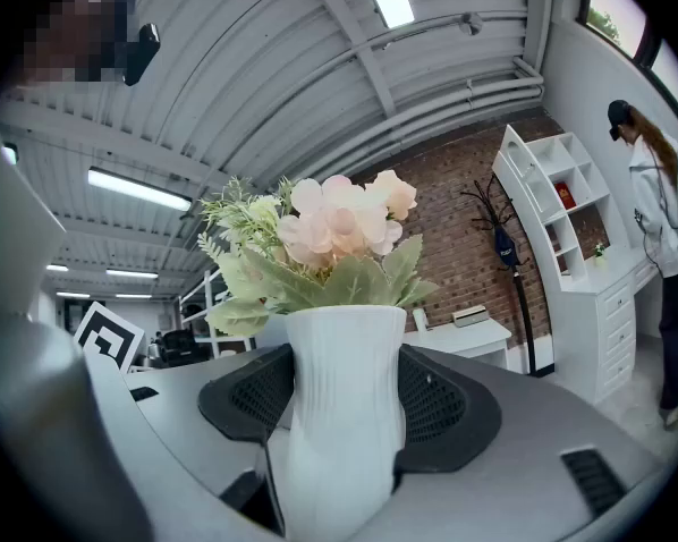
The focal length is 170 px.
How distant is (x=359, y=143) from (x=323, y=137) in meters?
0.529

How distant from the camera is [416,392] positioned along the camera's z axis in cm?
6.6

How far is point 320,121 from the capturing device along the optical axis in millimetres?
1433

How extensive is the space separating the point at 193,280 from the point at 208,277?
2453mm

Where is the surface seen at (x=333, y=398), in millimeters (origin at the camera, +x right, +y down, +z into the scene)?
(-3, 61, 71)

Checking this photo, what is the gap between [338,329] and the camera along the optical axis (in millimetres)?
76

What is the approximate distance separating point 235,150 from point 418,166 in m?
1.992

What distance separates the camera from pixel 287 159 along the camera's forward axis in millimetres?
1820

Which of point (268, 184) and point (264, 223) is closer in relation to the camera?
point (264, 223)

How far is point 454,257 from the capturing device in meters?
1.324

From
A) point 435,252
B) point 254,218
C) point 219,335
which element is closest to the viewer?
point 254,218

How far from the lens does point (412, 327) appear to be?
1.443 metres

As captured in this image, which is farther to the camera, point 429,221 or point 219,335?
point 219,335

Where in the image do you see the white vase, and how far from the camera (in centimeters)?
(342, 418), 6.8 centimeters

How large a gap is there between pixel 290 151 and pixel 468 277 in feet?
7.454

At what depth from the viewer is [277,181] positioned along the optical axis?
2.134m

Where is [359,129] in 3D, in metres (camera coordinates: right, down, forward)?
(0.227, -1.554, 1.545)

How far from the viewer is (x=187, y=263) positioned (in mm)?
3205
